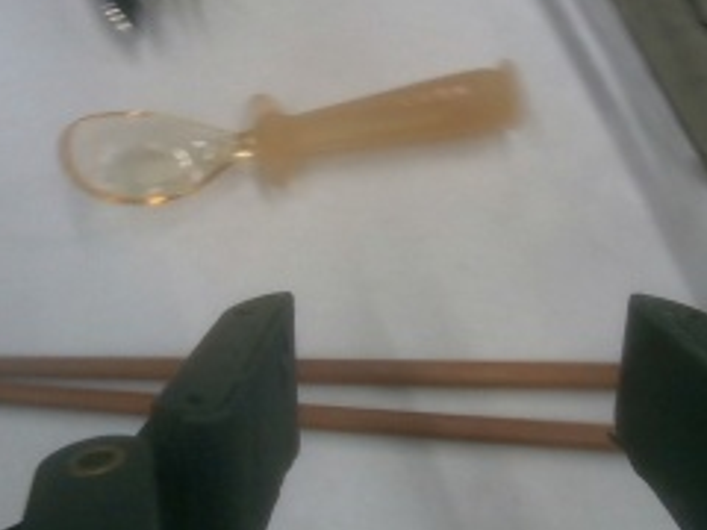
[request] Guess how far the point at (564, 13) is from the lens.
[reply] 22.0 cm
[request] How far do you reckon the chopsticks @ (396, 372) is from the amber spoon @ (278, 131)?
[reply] 8.1 cm
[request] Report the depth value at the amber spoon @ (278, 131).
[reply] 19.7 cm
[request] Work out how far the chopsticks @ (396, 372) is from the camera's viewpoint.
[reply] 17.5 cm
